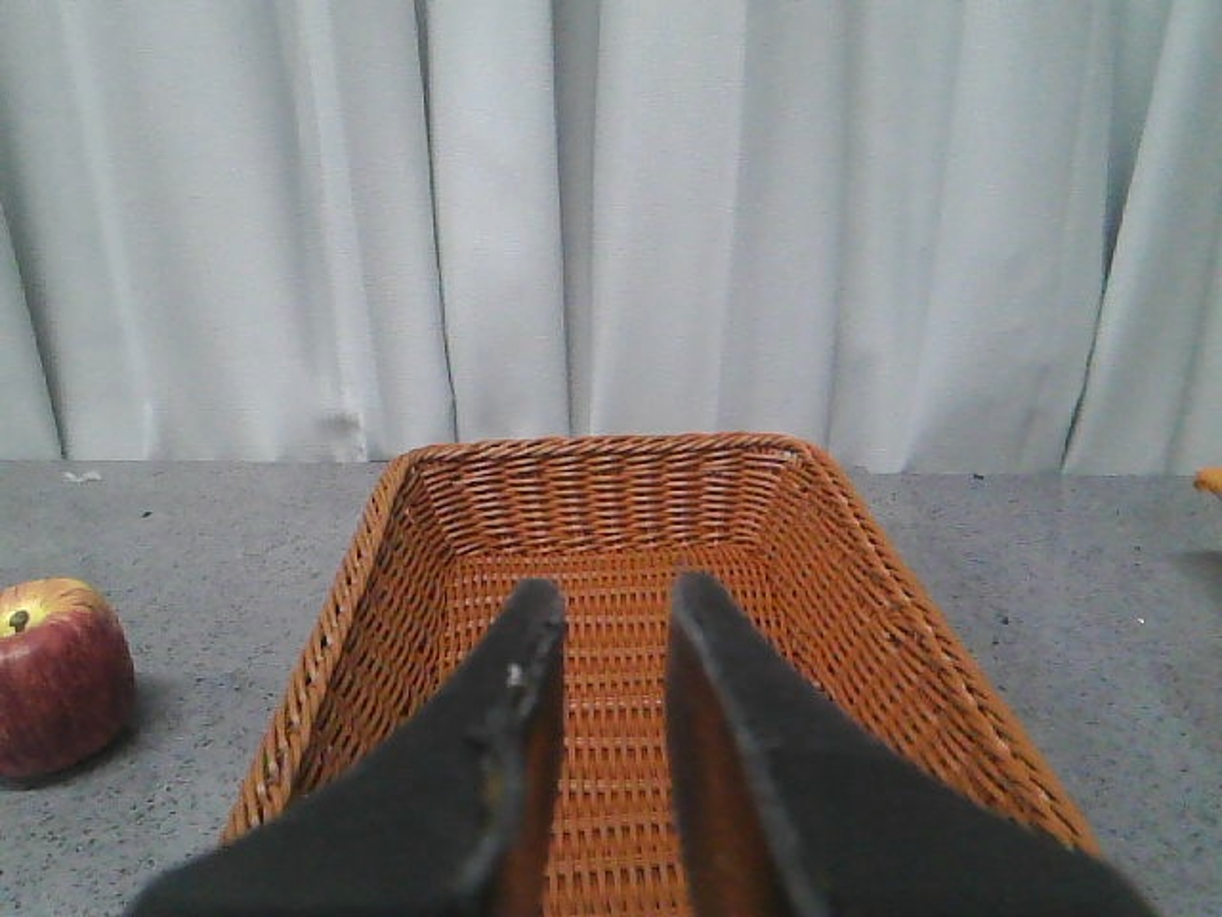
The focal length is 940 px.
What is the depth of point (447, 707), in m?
0.079
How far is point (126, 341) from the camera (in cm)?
64.6
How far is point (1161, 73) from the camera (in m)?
0.562
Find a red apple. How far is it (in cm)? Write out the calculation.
Location: (65, 660)
Edge pixels: (67, 579), (67, 765)
Size in pixels = 765 - 579 = 186 px
Actual size ≈ 7.2 cm
Distance = focal length × actual size / size in pixels = 940 × 7.2 / 186 = 36.4 cm
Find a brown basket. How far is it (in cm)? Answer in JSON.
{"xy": [600, 514], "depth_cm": 52.9}
